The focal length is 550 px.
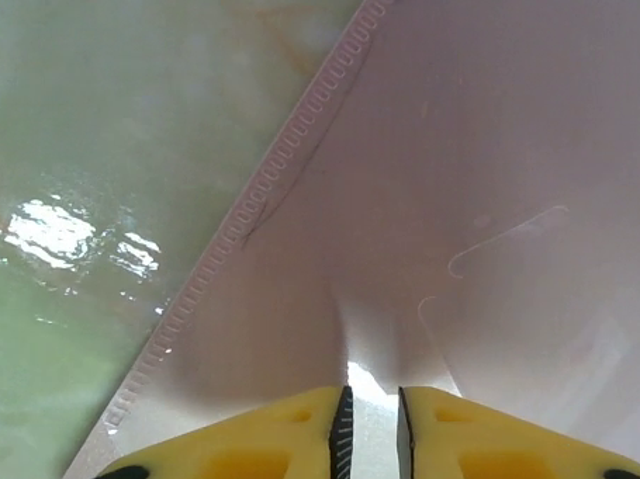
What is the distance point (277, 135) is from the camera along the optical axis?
3.31 inches

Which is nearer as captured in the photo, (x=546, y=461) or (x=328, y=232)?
(x=546, y=461)

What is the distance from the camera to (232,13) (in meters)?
0.077

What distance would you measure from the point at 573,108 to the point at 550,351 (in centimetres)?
4.6

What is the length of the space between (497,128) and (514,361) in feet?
0.147

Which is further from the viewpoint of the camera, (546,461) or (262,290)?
(262,290)

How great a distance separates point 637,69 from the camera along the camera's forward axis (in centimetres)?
8.1

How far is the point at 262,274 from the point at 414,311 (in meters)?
0.027

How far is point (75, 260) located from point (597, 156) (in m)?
0.086

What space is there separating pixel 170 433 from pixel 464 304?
58 millimetres

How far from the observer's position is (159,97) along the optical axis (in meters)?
0.081

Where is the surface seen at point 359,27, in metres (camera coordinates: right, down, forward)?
(0.006, -0.031, 0.078)

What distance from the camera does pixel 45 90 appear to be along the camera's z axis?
8.1 centimetres

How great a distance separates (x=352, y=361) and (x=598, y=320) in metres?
0.046

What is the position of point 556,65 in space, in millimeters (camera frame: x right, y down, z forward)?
(36, -27, 81)

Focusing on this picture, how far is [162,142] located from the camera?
8.4 cm

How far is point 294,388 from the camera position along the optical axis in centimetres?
10.2

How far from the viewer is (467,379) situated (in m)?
0.103

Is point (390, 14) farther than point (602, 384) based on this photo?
No

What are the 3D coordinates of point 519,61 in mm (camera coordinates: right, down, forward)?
(30, -27, 80)

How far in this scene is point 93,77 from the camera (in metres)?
0.080
